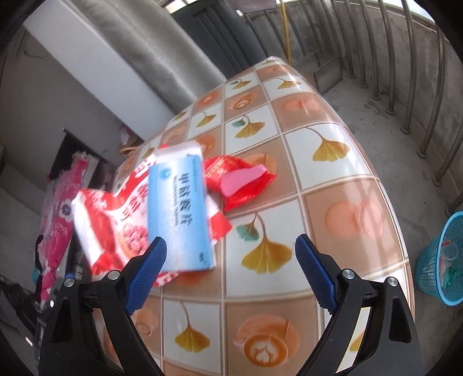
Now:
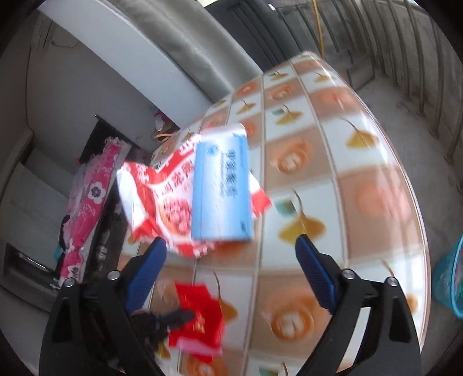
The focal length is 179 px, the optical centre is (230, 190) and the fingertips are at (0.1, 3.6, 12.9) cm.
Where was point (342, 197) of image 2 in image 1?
[309, 216]
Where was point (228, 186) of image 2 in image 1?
[183, 214]
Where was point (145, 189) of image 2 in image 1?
[102, 217]
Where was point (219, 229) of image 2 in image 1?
[177, 260]
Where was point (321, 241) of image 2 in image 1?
[288, 267]
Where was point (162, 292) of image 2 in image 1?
[135, 319]
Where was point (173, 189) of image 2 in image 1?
[132, 215]
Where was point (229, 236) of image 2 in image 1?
[188, 268]
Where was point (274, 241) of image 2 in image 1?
[238, 269]
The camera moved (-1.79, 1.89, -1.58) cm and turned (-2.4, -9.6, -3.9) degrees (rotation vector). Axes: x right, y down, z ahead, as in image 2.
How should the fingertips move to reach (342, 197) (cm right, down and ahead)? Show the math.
In image 1: (309, 216)
Lens distortion: too large to triangulate
Depth ≈ 16.2 cm
Right of the camera ≈ 11.9 cm
Down from the camera ≈ 0.8 cm
Offset = (right, down, depth) - fingertips = (11.9, 0.8, 16.2) - (0.1, 3.6, 12.9) = (11.8, -2.8, 3.3) cm
Between the fingers? no
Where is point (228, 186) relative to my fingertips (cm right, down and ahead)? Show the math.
In image 1: (183, 214)
Lens distortion: small
Corrected for the turn = (183, 214) rotated by (2.4, 9.6, 3.9) degrees = (213, 204)
Disparity in y = 204 - 186 = 18 px
Pixels from centre = 204 - 190 = 14 px
Depth = (focal length · move down - pixels from centre · move ahead) / disparity = (179 · 1.89 - 14 · (-1.58)) / 18 = (338.31 - (-22.12)) / 18 = 360.43 / 18 = 20.0 cm
Right of the camera = (x - centre x) · depth / focal length = (228 - 230) · 20.0 / 179 = -0.2 cm
Down from the camera = (y - centre y) · depth / focal length = (186 - 190) · 20.0 / 179 = -0.4 cm
Offset = (right, down, depth) - fingertips = (-0.2, -0.4, 20.0) - (0.1, 3.6, 12.9) = (-0.3, -4.0, 7.1) cm
Between the fingers? no
